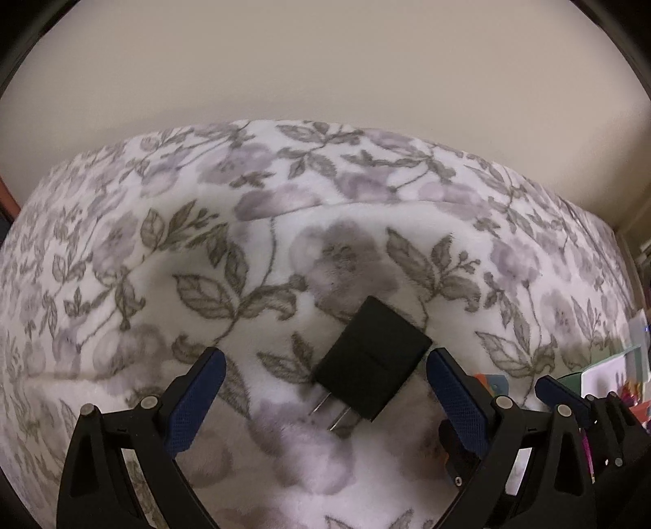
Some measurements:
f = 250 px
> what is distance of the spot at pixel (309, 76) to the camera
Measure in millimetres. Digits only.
210
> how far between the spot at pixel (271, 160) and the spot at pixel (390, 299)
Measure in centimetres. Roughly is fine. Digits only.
17
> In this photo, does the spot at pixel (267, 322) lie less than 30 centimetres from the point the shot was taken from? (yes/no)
Yes
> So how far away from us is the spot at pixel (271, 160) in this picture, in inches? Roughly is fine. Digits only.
8
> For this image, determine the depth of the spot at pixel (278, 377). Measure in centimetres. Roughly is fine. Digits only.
13
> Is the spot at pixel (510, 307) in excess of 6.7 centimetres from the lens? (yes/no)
Yes
